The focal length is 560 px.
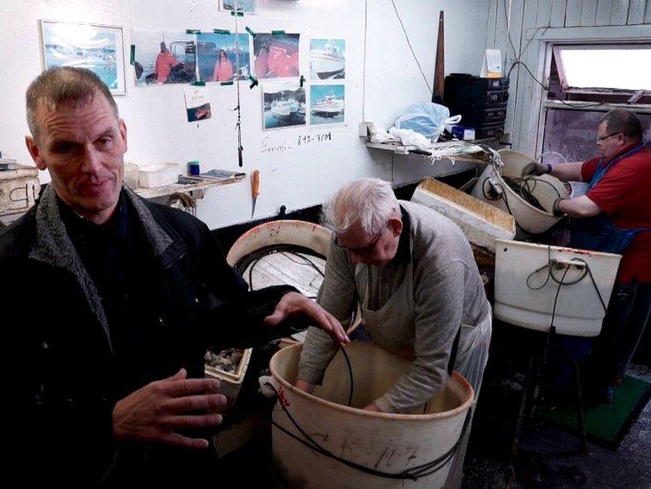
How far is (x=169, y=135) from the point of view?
2.68 metres

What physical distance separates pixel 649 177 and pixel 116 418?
3.30 meters

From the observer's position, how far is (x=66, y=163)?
1197 mm

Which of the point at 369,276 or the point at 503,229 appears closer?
the point at 369,276

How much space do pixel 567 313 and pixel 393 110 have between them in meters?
1.80

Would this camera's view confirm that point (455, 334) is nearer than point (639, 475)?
Yes

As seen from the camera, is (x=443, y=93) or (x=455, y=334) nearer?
(x=455, y=334)

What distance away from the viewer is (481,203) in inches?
137

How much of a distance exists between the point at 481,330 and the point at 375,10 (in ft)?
7.33

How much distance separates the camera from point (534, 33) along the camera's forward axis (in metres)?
4.40

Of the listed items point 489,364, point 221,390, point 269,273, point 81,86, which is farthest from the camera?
point 489,364

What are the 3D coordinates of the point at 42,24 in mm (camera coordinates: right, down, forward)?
(-1094, -848, 2155)

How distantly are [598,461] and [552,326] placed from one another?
81 cm

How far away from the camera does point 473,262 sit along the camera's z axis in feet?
7.14

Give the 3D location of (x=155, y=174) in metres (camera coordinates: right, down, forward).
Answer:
(-0.74, -0.31, 2.45)

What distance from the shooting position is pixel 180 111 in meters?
2.70

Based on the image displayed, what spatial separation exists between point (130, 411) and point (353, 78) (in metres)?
2.88

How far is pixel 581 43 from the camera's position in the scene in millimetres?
4277

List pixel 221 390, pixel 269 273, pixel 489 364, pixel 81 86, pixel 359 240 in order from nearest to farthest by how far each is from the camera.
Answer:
1. pixel 81 86
2. pixel 359 240
3. pixel 221 390
4. pixel 269 273
5. pixel 489 364

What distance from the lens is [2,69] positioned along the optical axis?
2.09 m

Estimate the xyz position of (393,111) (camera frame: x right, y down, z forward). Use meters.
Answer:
(0.47, -0.92, 3.93)

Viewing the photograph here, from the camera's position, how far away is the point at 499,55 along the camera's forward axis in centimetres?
448

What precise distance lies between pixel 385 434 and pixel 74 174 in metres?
1.02
